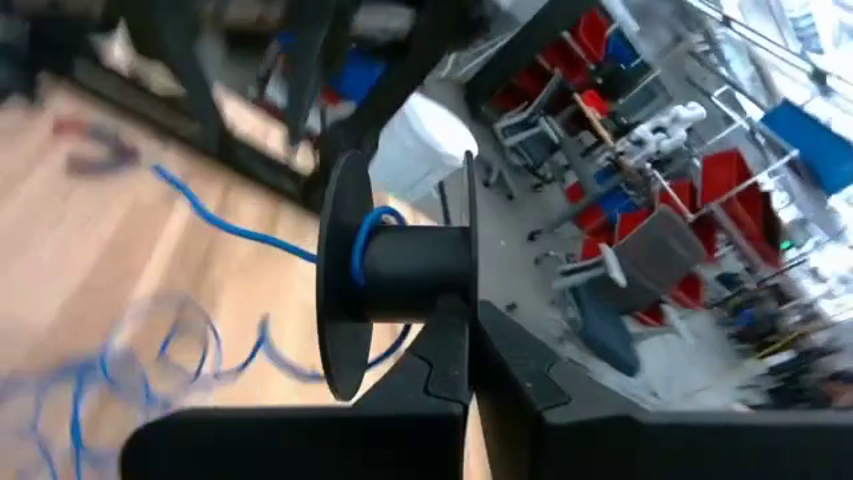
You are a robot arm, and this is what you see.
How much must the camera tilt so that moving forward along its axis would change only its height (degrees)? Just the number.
59
